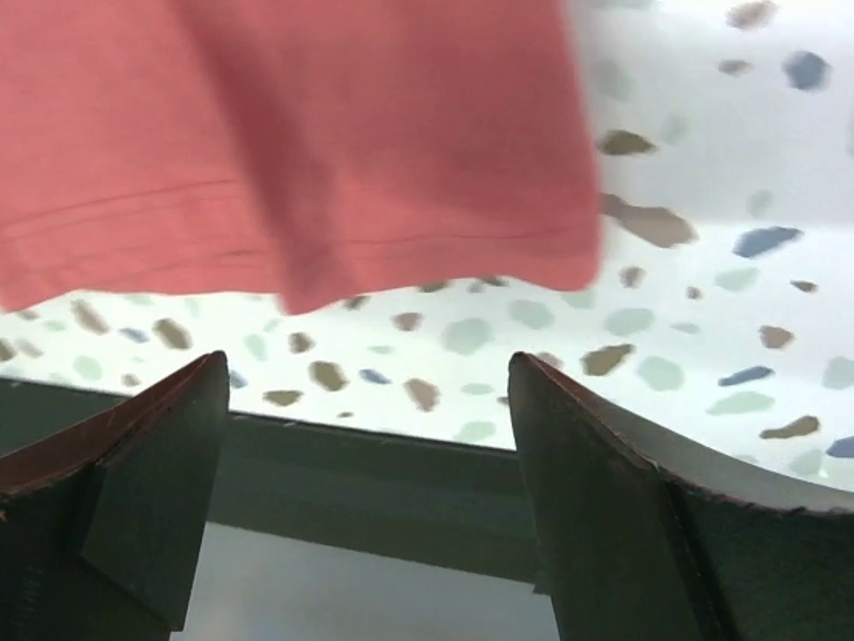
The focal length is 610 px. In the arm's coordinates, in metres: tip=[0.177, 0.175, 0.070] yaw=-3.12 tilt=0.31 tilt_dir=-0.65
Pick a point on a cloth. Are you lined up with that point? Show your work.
Cloth: pixel (315, 110)
Spot straight below the gripper: (417, 230)
Offset right in the picture: about -0.031 m
Offset up in the picture: about 0.039 m
Picture right, in the arm's axes = (cos(yaw), sin(yaw)) = (cos(-3.12), sin(-3.12)) = (-1.000, -0.022)
Picture up, in the arm's axes = (-sin(yaw), cos(yaw)) = (0.022, -1.000)
Move = offset right * picture right + offset up * picture up = -0.031 * (-1.000, -0.022) + 0.039 * (0.022, -1.000) = (0.032, -0.038) m
Target = tip + move = (0.177, 0.175) + (0.032, -0.038) = (0.209, 0.137) m
Distance to move = sqrt(0.032^2 + (-0.038)^2) = 0.050 m
Lined up (within 0.02 m)? 0.050 >= 0.02, so no
